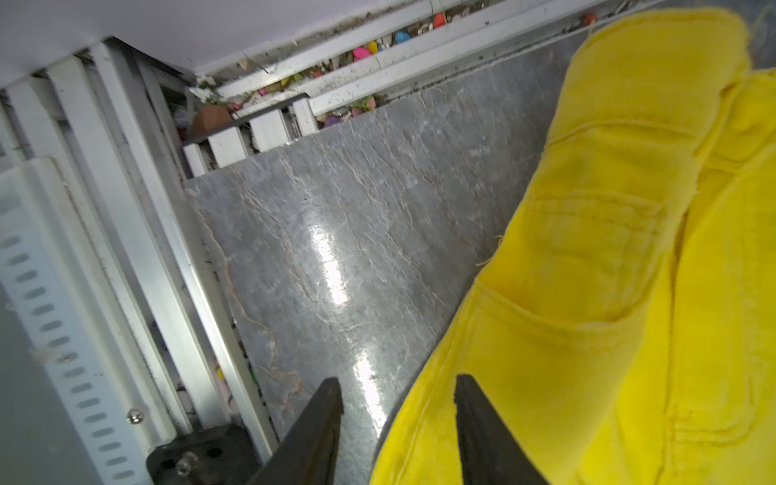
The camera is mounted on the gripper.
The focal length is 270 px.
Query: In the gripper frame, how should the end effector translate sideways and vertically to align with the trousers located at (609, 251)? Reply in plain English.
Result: You'd move 7.6 centimeters right and 4.2 centimeters up.
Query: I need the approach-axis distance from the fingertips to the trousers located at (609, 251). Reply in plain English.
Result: I'd say 2.0 centimeters.
